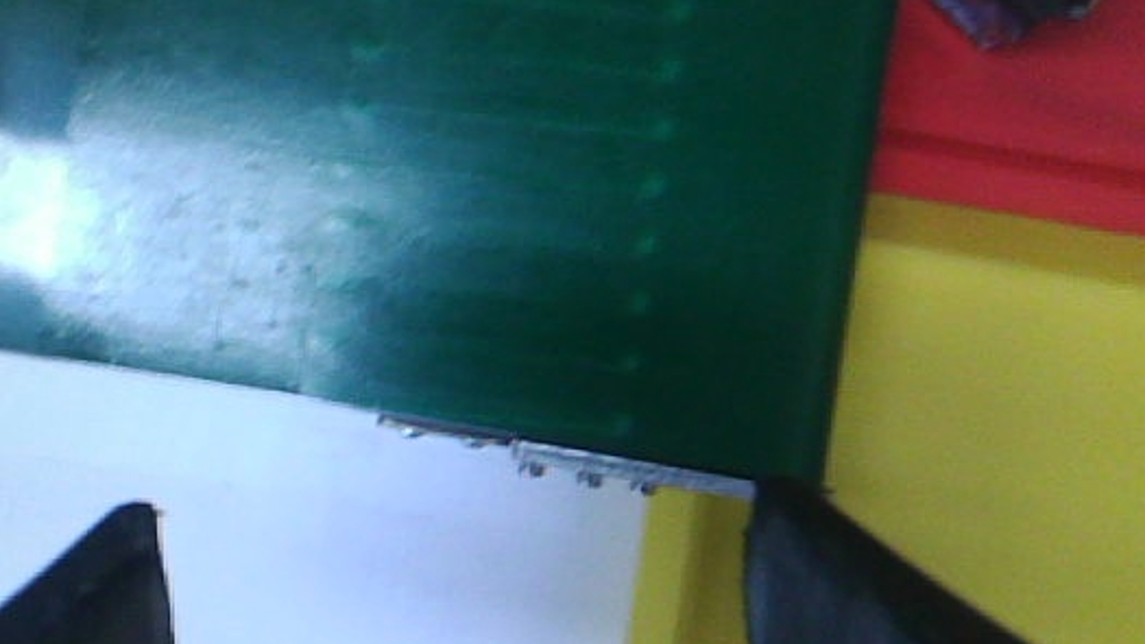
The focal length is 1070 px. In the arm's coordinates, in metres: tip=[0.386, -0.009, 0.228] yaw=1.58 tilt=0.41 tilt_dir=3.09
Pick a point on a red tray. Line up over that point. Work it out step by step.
Red tray: pixel (1032, 129)
Where the gripper would land: (452, 443)
Error right in the picture ≈ 0.178 m
Error up in the picture ≈ 0.084 m
Picture right, in the arm's axes = (cos(yaw), sin(yaw)) = (cos(1.58), sin(1.58)) = (-0.009, 1.000)
Picture up, in the arm's axes = (-sin(yaw), cos(yaw)) = (-1.000, -0.009)
Move = error right × picture right + error up × picture up = 0.178 × (-0.009, 1.000) + 0.084 × (-1.000, -0.009) = (-0.086, 0.177) m
Target = tip + move = (0.386, -0.009) + (-0.086, 0.177) = (0.300, 0.168) m
Distance to move = √((-0.086)² + 0.177²) = 0.197 m
Lined up to begin with (within 0.02 m)? 0.197 ≥ 0.02, so no
